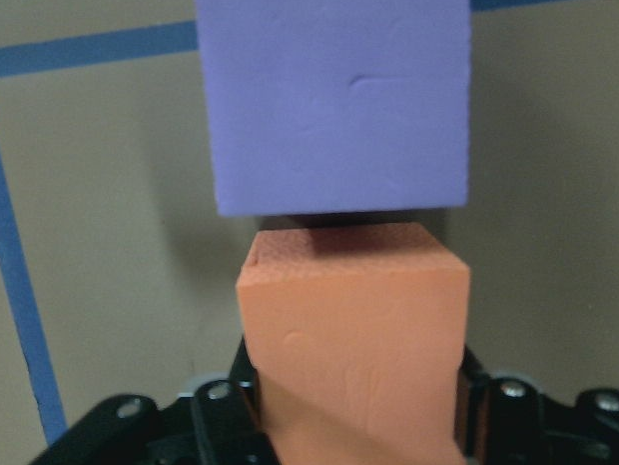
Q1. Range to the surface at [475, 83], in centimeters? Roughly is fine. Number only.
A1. 17

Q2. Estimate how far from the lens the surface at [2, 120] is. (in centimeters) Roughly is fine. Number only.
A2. 17

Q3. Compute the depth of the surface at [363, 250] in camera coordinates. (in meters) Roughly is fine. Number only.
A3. 0.13

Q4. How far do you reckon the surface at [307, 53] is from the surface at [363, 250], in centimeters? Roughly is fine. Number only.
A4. 5

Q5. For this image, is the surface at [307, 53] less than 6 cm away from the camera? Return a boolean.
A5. False

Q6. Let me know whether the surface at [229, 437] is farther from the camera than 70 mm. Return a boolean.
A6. True

